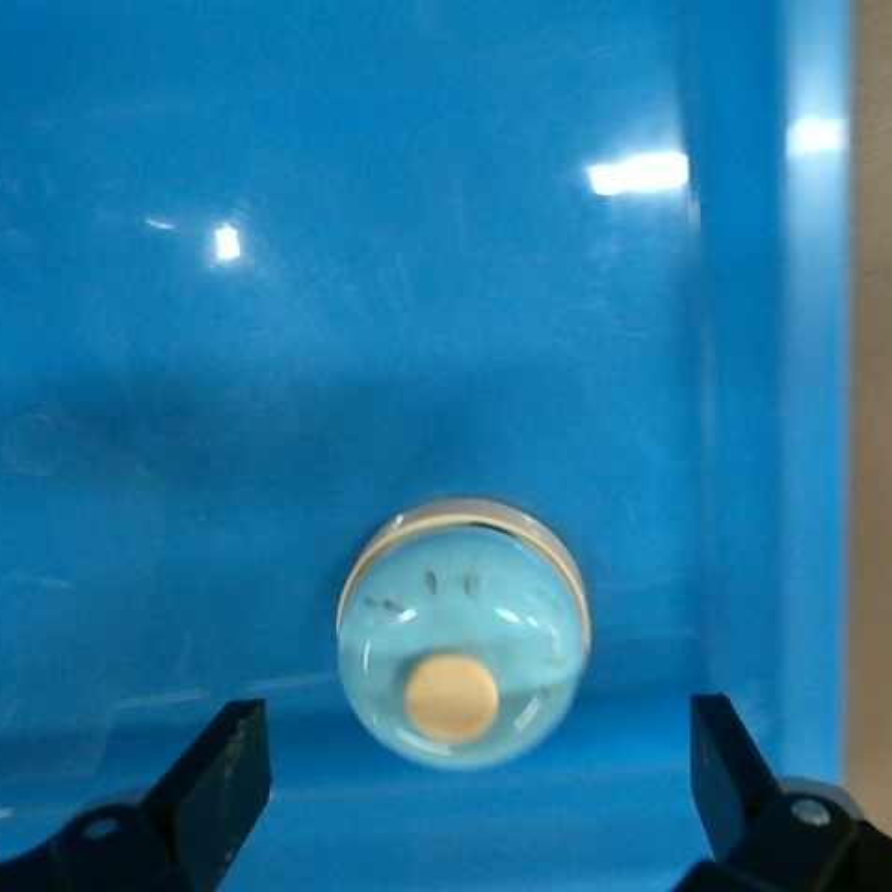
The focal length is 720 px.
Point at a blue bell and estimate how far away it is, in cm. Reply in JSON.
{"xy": [461, 627], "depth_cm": 16.0}
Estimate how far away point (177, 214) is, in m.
0.174
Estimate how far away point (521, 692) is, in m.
0.163
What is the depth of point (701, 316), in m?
0.176
